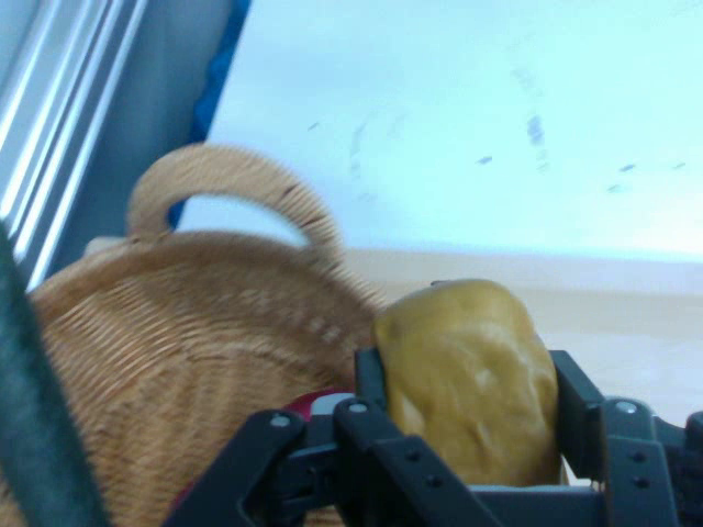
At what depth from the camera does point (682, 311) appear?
380 millimetres

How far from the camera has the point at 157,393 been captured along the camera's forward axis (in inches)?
15.27

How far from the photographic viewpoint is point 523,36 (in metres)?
0.453

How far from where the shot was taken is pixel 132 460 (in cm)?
37.7

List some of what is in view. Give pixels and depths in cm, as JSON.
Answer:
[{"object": "toy potato", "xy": [470, 379], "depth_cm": 15.8}]

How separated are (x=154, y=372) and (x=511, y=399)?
28.1 cm

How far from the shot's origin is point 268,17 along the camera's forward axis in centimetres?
48.7

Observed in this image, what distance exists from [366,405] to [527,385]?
0.142ft

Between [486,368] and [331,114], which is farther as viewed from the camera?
[331,114]

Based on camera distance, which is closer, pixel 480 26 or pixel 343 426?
pixel 343 426

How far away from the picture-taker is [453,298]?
17.0 cm

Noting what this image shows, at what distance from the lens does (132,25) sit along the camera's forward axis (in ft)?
1.526

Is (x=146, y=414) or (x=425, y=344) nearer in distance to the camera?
(x=425, y=344)

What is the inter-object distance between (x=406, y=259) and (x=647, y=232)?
0.471ft

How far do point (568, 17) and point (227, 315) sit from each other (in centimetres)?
30.2

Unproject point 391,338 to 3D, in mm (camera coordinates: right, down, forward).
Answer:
(10, 20, 170)

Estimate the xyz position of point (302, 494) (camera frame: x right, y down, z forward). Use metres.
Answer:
(-0.010, 0.047, 0.134)

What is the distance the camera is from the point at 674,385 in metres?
0.367
